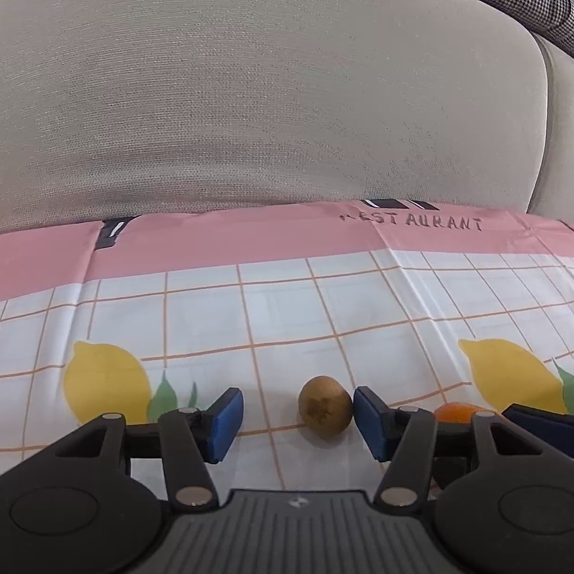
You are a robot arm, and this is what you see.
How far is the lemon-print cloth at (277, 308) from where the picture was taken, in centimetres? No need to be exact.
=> approx. 22 cm
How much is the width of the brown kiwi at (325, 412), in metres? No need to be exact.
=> approx. 0.03 m
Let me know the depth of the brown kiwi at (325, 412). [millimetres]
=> approx. 150 mm
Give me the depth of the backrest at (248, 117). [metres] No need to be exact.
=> approx. 0.29 m
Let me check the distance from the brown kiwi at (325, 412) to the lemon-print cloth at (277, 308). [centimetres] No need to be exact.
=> approx. 9 cm
